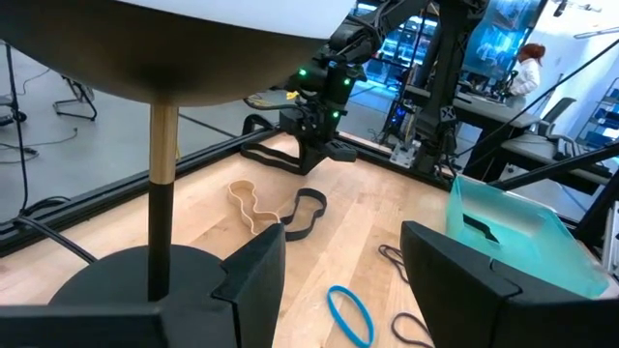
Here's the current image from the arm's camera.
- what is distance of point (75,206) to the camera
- It's 34.8 centimetres away.
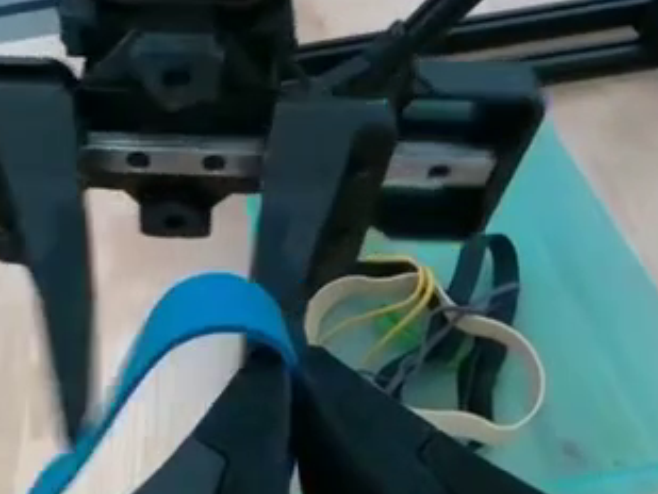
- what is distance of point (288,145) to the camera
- It's 15.6 centimetres away.
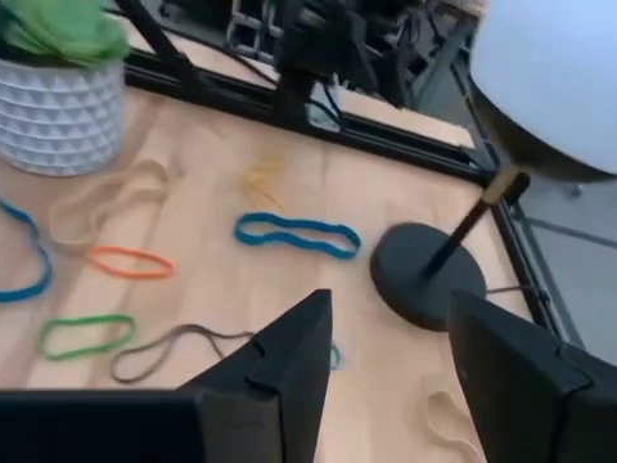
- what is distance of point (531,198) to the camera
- It's 243.5 centimetres away.
